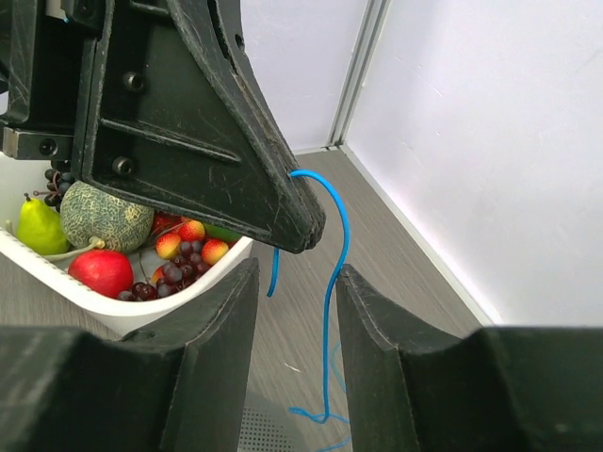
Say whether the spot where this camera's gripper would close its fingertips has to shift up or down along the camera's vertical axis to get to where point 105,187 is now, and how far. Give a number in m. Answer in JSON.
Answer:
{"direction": "up", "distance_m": 0.031}

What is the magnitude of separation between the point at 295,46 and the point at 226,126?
658 millimetres

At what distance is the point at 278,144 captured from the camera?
0.430 feet

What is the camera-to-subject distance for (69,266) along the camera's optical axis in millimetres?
473

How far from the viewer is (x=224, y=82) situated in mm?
120

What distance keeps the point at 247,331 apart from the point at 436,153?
632mm

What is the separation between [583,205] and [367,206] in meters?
0.363

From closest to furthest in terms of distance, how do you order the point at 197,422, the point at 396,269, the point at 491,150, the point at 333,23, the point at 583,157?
1. the point at 197,422
2. the point at 583,157
3. the point at 491,150
4. the point at 396,269
5. the point at 333,23

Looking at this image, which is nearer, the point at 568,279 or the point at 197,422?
the point at 197,422

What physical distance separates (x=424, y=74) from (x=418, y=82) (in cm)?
1.8

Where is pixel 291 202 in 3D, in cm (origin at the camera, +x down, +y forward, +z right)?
(-0.8, 12.4, -0.4)

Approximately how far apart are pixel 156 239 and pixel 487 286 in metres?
0.555

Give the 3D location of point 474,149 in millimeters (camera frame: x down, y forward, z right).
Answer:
(-125, 601, 281)

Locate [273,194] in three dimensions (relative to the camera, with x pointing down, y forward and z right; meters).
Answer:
(-0.010, 0.124, -0.010)

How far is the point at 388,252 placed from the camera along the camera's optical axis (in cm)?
67.9

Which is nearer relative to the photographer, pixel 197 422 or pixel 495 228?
pixel 197 422

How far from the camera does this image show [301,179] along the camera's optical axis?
5.19 inches

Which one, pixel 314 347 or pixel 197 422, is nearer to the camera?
pixel 197 422

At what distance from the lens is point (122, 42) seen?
0.387ft

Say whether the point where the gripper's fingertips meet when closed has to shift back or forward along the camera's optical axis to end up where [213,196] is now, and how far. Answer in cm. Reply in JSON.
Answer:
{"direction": "back", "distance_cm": 1.8}

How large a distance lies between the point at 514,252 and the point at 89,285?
611mm

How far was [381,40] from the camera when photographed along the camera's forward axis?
732 millimetres

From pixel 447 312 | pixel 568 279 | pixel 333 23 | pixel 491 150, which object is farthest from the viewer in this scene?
pixel 333 23

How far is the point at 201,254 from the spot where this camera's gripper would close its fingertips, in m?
0.404

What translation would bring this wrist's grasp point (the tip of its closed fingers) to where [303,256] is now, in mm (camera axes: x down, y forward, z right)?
(35, 485, 4)

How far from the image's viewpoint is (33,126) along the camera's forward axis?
0.397 ft

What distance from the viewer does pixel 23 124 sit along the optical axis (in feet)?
0.387
